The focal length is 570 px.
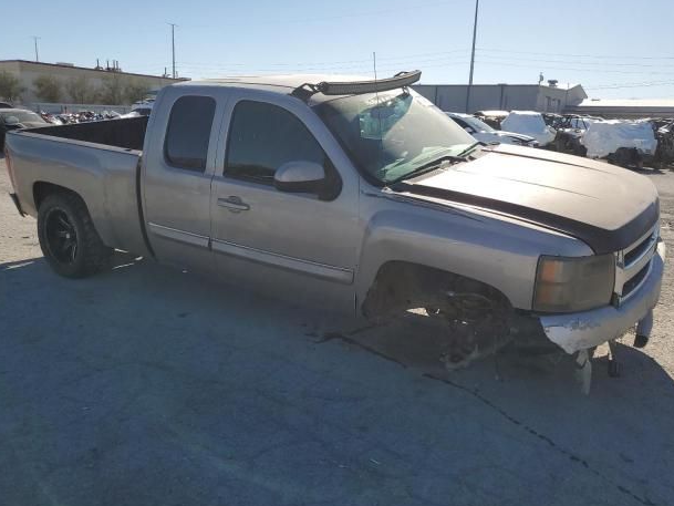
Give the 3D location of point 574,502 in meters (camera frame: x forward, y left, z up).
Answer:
(2.60, -1.10, -1.15)

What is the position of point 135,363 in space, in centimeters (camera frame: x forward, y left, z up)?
(391, 138, -76)

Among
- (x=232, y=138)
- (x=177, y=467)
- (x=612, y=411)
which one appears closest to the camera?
(x=177, y=467)

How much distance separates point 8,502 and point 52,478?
0.20m

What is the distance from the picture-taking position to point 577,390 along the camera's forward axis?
3.58 m

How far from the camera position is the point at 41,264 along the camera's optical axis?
619cm

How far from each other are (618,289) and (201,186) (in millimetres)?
2896

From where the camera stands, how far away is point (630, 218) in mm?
3240

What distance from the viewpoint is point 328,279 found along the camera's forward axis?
3.81 m

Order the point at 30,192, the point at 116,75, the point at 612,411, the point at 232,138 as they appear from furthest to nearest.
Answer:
1. the point at 116,75
2. the point at 30,192
3. the point at 232,138
4. the point at 612,411

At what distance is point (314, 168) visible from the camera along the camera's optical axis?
3613 mm

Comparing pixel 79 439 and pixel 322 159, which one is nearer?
pixel 79 439

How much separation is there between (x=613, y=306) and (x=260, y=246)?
2308 mm

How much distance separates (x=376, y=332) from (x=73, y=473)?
233 cm

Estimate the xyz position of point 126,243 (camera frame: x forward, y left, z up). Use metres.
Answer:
(5.05, 1.86, 0.09)

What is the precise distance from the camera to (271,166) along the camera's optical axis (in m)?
4.00

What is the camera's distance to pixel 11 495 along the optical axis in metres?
2.63

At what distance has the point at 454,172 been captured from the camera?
382 centimetres

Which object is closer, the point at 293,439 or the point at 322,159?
the point at 293,439

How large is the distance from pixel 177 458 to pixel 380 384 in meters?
1.34

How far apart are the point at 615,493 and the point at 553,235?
127 centimetres

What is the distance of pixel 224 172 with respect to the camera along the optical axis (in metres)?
4.18
